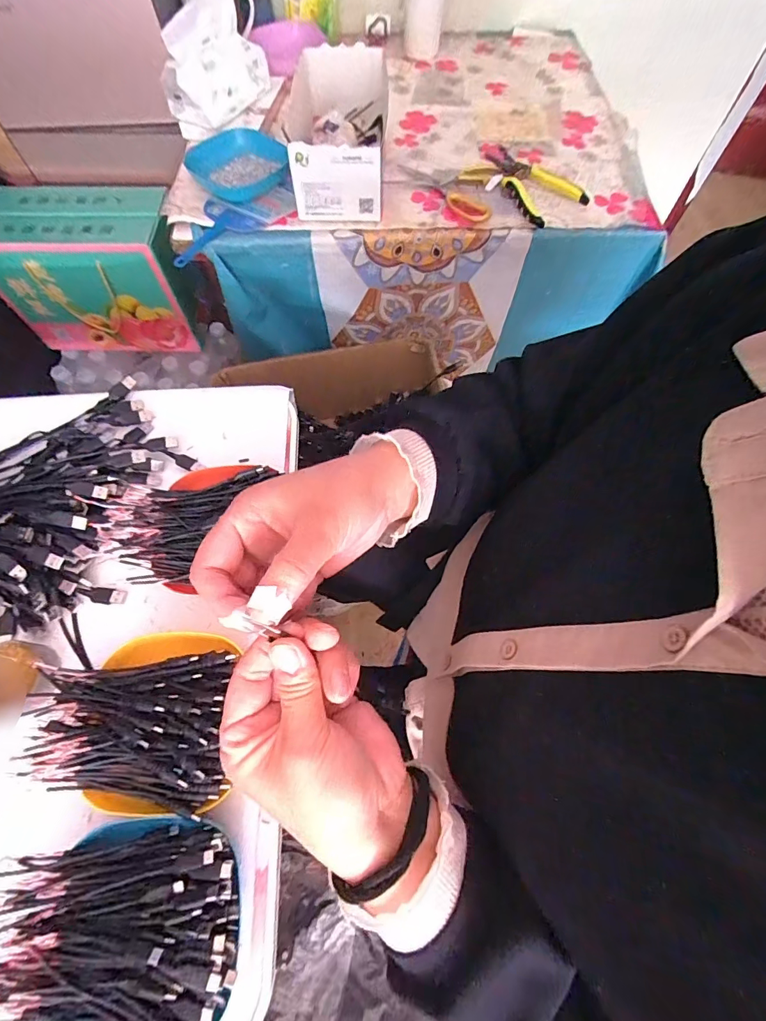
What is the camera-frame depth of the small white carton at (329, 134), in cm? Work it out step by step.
Edges: (340, 44), (329, 223)
Actual size across the line of sight ≈ 25.8 cm
Size in pixels = √((340 - 329)² + (223 - 44)²) = 179 px
Focal length ≈ 430 px
Distance = focal length · actual size / size in pixels = 430 · 25.8 / 179 = 62.0 cm
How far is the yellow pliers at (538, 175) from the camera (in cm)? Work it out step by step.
Edges: (481, 149), (588, 205)
Actual size across the line of sight ≈ 18.1 cm
Size in pixels = √((588 - 481)² + (205 - 149)²) = 121 px
Distance = focal length · actual size / size in pixels = 430 · 18.1 / 121 = 64.3 cm
